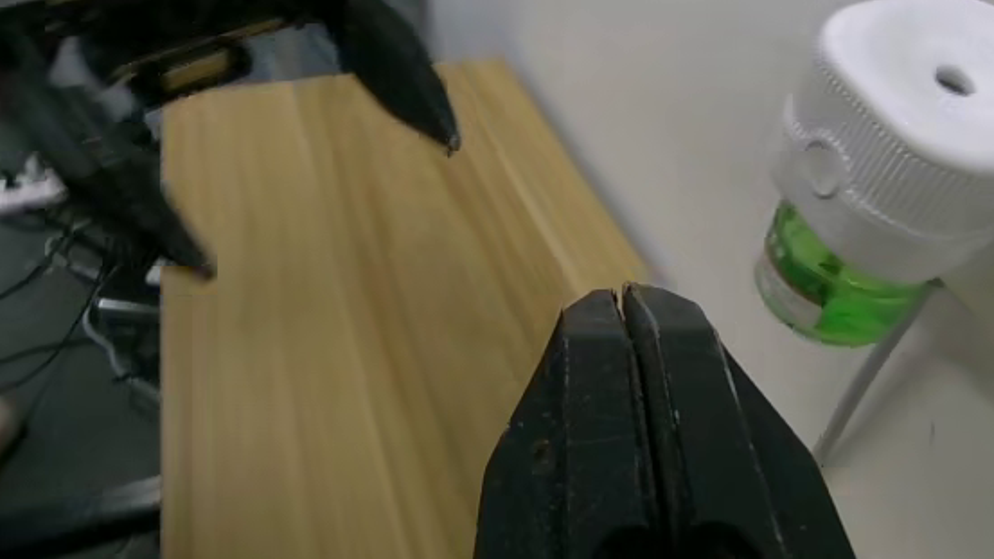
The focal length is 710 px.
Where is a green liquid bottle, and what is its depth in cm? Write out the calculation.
Position in the image: (824, 299)
Edge pixels: (764, 251), (892, 325)
Size in pixels = sqrt((892 - 764)^2 + (325 - 251)^2) = 148 px
Physical size ≈ 4.4 cm
Depth = focal length * physical size / size in pixels = 710 * 4.4 / 148 = 21.1 cm
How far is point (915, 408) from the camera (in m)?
0.272
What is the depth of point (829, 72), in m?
0.156
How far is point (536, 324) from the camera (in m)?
0.424
